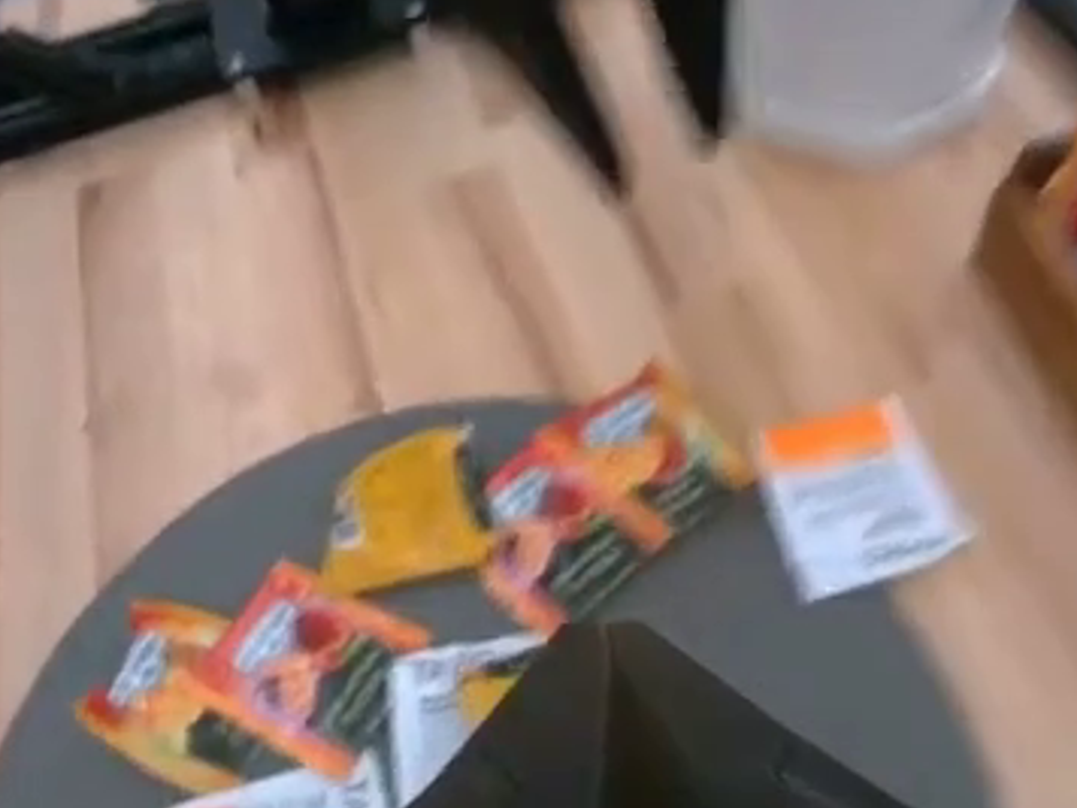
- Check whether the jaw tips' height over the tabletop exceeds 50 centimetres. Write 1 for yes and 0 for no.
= 0
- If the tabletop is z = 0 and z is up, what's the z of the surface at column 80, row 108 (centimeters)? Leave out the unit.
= 1.5
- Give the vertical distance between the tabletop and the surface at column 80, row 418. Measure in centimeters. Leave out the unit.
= 0.0
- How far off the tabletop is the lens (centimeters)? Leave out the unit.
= 35.3
